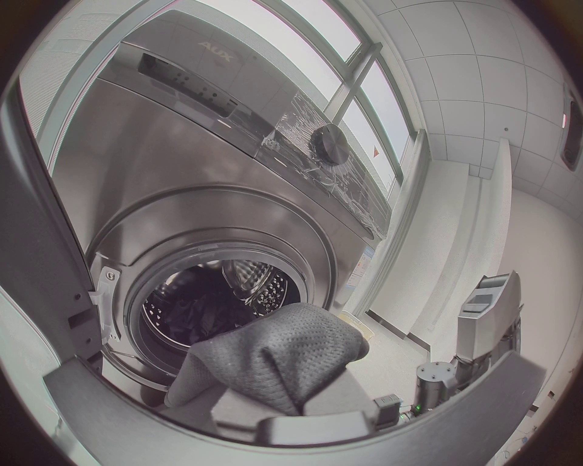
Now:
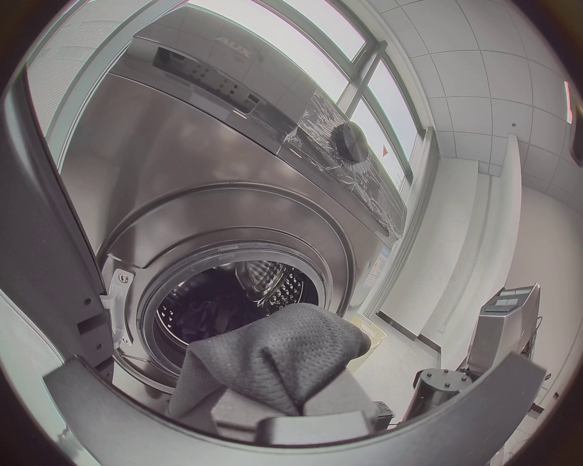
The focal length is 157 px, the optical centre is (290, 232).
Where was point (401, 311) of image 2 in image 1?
[390, 309]
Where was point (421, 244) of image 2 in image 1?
[410, 244]
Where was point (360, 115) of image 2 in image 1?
[352, 116]
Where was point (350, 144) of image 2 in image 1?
[329, 147]
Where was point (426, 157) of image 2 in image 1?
[417, 159]
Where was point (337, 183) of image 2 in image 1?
[316, 184]
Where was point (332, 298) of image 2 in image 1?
[315, 297]
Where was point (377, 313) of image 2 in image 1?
[367, 312]
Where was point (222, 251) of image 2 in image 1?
[202, 250]
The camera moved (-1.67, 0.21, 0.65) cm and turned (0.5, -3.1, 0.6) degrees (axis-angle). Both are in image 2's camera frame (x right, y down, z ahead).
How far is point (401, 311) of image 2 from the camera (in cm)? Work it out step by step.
In image 1: (390, 309)
Lens distortion: too large to triangulate
Depth ≈ 183.9 cm
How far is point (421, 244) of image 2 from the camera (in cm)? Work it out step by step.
In image 1: (410, 244)
Lens distortion: too large to triangulate
Depth ≈ 188.0 cm
